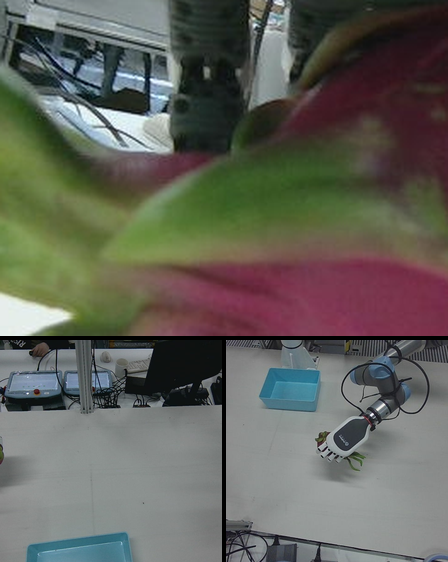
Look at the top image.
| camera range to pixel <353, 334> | 12 cm. |
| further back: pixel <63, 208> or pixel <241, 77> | Pixel <241, 77>. |
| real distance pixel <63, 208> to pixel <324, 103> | 5 cm. |
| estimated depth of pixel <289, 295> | 12 cm. |
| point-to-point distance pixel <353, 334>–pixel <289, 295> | 1 cm. |
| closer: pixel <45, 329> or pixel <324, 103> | Pixel <324, 103>. |
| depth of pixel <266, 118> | 13 cm. |
